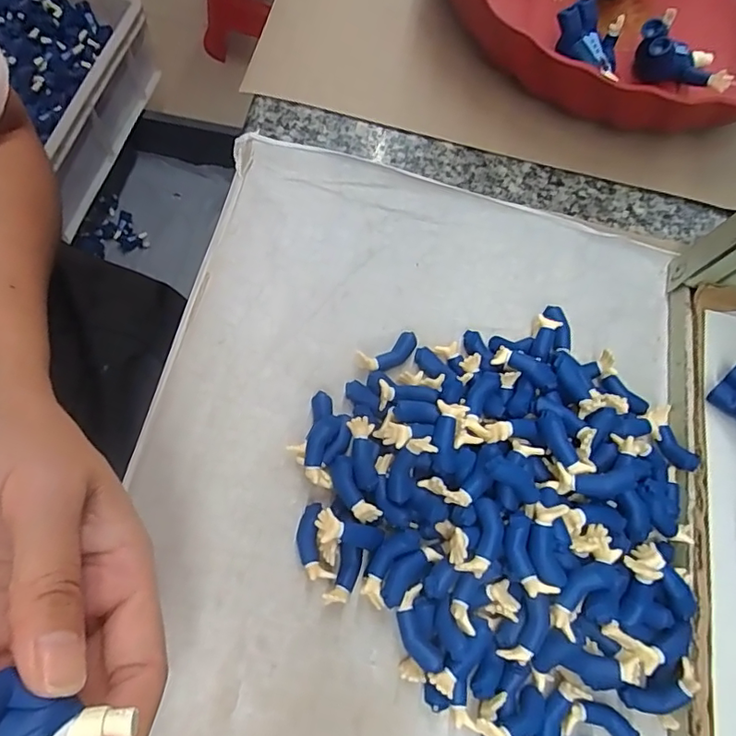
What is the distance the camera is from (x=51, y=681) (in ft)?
0.435

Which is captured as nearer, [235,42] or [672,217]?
[672,217]

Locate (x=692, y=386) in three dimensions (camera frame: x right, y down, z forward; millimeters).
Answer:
(148, 7, 252)

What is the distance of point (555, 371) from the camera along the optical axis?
0.773 ft

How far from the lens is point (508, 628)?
205mm

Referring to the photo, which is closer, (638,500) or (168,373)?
(638,500)

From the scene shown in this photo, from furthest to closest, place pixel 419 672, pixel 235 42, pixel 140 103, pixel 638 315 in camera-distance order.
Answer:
pixel 235 42 → pixel 140 103 → pixel 638 315 → pixel 419 672

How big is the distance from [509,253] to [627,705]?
0.197 m

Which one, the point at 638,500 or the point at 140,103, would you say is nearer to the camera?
the point at 638,500

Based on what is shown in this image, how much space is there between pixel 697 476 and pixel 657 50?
0.232 meters

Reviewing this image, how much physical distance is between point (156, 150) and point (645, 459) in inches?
43.81

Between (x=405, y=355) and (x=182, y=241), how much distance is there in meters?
0.889

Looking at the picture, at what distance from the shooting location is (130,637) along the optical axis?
160 mm

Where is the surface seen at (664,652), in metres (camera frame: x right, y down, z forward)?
(0.108, 0.103, 0.204)

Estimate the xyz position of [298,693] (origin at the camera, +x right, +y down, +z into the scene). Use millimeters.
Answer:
(-26, 121, 204)

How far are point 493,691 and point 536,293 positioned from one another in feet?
0.567

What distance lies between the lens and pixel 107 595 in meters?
0.163

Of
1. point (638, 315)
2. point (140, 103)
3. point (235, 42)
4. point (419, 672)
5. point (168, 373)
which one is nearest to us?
point (419, 672)

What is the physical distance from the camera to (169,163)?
42.75 inches

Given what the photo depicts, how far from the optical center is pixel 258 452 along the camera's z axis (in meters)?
0.227

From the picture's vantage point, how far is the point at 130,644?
0.524ft

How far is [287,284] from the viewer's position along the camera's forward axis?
0.840 ft

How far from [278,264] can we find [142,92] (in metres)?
0.902
